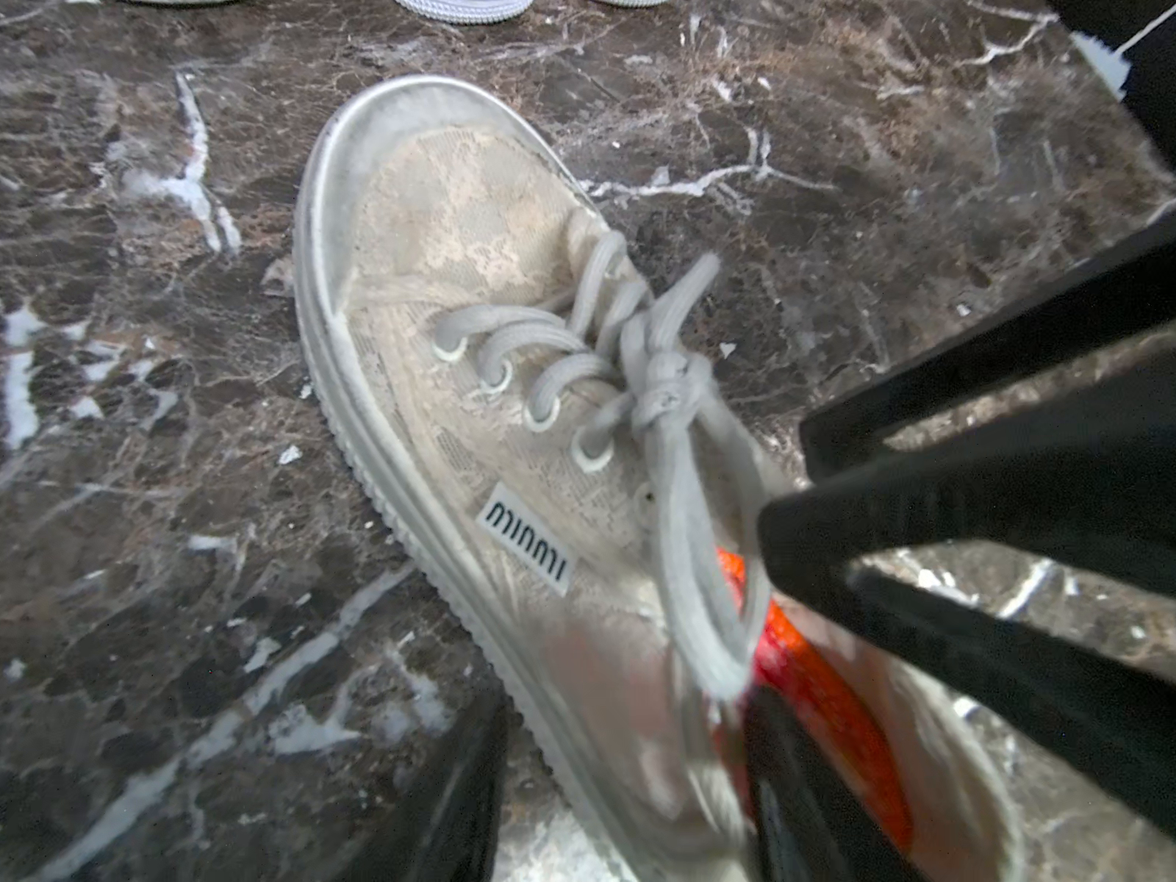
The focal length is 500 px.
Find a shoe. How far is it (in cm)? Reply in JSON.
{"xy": [505, 500], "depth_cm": 11.0}
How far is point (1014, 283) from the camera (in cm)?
28.4
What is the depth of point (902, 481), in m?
0.064
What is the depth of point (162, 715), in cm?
12.2
